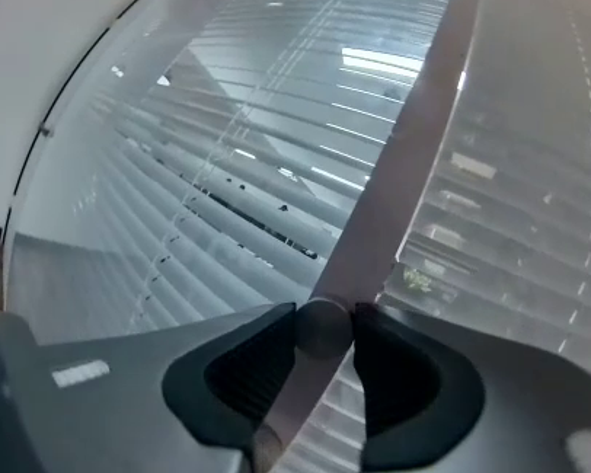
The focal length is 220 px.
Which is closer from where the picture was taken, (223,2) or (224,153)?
(224,153)

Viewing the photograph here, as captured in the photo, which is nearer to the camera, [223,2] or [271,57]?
[271,57]

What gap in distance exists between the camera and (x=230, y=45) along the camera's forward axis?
0.802 ft

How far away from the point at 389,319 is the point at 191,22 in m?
0.614

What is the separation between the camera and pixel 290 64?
19.1 cm

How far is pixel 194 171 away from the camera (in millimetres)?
218

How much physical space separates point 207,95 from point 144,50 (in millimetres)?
423

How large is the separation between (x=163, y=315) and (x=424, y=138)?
261 millimetres

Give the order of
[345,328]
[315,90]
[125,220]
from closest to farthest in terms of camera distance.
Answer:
1. [345,328]
2. [315,90]
3. [125,220]

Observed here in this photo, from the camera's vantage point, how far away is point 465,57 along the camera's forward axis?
0.328 ft

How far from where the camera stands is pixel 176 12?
396 mm

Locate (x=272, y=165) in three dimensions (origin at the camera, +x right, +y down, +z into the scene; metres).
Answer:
(-0.020, -0.060, 0.180)

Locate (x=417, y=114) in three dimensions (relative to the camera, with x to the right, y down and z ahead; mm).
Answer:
(76, -76, 111)

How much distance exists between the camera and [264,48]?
8.40 inches

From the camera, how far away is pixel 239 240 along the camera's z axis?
0.180m

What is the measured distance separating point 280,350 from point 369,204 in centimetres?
8.6

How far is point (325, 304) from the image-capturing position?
0.108 metres

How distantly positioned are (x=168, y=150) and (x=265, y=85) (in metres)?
0.147

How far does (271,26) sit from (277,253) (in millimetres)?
299

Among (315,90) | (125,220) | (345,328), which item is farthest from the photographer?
(125,220)

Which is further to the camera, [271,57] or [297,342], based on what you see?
[271,57]

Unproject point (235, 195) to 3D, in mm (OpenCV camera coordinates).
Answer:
(-53, -35, 190)

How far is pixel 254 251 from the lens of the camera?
0.173m
